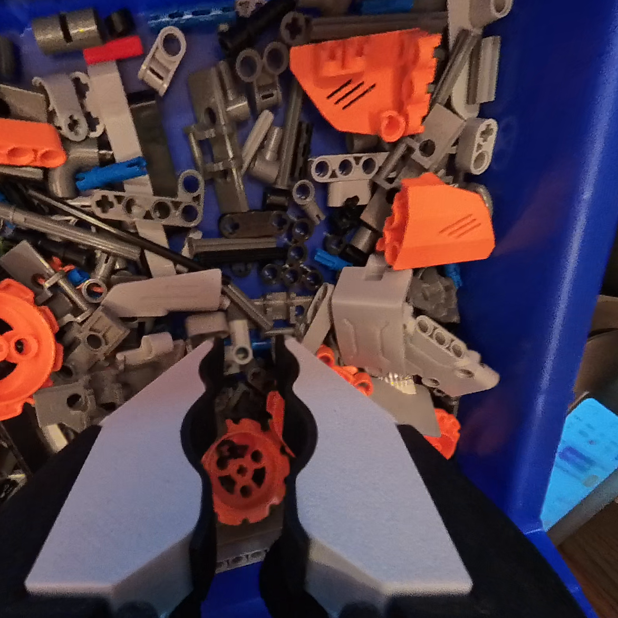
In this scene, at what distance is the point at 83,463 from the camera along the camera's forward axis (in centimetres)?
7.4

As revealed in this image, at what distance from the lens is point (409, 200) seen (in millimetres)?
138

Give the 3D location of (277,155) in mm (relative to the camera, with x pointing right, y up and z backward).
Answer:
(-12, 47, -147)

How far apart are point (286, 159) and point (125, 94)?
0.163ft

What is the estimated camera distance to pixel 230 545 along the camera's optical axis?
0.154 meters

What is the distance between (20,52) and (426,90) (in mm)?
112

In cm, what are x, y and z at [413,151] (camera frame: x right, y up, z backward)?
(2.9, 4.6, -14.7)

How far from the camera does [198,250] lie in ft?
0.455

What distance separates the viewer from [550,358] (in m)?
0.150

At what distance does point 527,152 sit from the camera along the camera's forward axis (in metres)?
0.147

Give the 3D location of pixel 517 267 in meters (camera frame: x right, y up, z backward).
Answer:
(0.066, 0.011, -0.155)

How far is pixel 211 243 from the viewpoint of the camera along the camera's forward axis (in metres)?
0.140

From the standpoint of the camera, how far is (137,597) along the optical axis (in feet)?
0.177

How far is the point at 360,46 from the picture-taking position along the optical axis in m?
0.137
